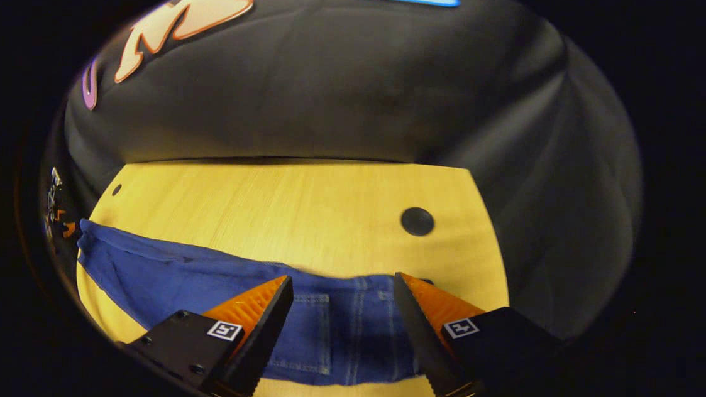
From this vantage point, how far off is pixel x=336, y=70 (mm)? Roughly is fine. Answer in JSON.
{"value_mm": 182}
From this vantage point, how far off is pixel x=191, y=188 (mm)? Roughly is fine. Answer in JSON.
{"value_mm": 309}
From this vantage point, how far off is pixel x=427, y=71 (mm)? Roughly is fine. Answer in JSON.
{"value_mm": 181}
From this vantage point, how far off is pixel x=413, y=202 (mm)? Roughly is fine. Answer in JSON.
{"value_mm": 319}
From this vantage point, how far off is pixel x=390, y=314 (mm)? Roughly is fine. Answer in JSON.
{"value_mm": 195}
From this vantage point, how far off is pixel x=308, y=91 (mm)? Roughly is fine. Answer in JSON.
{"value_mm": 206}
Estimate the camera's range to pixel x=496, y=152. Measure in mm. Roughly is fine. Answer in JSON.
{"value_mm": 309}
